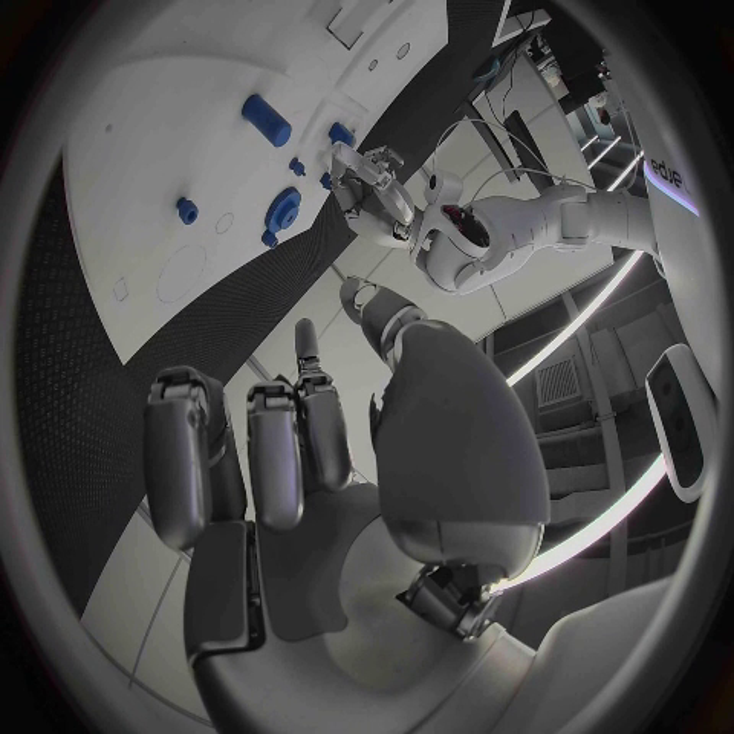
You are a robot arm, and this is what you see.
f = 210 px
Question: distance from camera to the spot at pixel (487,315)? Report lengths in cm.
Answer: The spot at pixel (487,315) sits about 136.7 centimetres away.

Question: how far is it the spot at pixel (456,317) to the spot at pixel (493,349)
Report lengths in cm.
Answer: That's roughly 151.0 centimetres.

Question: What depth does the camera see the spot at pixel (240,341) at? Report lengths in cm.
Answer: Maybe 56.0 centimetres.

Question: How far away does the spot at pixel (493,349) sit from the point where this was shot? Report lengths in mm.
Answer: About 2486 millimetres.

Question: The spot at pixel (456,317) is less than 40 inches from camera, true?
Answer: No

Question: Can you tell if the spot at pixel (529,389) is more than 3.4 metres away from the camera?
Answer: No

